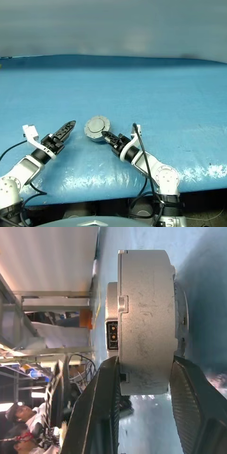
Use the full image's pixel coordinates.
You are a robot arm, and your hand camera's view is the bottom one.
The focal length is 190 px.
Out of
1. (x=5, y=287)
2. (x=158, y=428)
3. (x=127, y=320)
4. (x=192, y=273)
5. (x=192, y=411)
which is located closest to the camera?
(x=192, y=411)

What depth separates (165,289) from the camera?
8.5cm

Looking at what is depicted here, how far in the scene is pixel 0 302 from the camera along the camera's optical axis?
841 millimetres

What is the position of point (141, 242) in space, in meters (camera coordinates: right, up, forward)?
(0.037, 0.130, 0.245)

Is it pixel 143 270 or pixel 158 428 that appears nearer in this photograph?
pixel 143 270

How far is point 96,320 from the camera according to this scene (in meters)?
0.857

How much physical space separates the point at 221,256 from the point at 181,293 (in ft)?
0.115

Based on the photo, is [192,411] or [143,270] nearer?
[192,411]

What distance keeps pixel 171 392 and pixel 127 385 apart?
22mm

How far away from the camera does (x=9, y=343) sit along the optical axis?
2.832 feet

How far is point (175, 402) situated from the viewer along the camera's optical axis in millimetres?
84

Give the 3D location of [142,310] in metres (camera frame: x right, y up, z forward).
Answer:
(0.013, 0.014, 0.085)

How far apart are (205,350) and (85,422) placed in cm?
9.2

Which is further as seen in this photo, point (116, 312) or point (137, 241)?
point (137, 241)

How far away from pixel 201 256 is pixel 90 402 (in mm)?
119

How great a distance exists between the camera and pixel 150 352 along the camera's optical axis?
8.6cm

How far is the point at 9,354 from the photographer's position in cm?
89.0

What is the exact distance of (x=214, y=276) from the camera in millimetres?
111

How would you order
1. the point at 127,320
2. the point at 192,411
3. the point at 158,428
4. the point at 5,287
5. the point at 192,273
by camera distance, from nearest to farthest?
1. the point at 192,411
2. the point at 127,320
3. the point at 192,273
4. the point at 158,428
5. the point at 5,287

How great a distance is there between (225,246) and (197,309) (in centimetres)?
4.1

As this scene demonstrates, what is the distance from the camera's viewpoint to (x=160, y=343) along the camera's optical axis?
0.277 feet

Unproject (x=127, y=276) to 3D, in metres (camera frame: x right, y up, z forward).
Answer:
(0.007, 0.031, 0.090)
